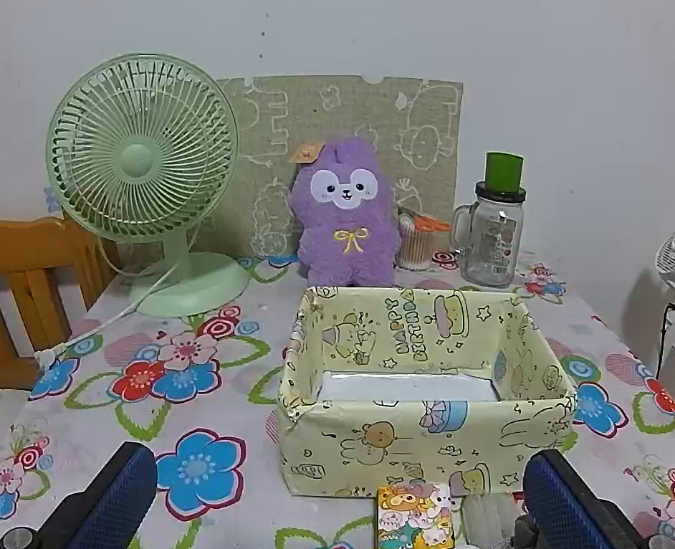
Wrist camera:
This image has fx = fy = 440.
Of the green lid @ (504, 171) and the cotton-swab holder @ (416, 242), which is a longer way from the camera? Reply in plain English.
Of the pair the green lid @ (504, 171) and the cotton-swab holder @ (416, 242), the one farther out is the cotton-swab holder.
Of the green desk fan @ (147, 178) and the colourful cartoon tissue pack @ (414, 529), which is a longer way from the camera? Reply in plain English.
Of the pair the green desk fan @ (147, 178) and the colourful cartoon tissue pack @ (414, 529), the one farther out is the green desk fan.
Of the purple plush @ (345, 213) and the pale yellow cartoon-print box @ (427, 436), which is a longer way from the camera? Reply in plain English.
Of the pair the purple plush @ (345, 213) and the pale yellow cartoon-print box @ (427, 436), the one farther out is the purple plush.
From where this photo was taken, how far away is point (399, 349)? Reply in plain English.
The range from the camera to point (399, 349) is 395 mm.
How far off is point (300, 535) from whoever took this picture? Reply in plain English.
In camera coordinates, point (300, 535) has a depth of 262 mm.
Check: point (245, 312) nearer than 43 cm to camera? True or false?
false
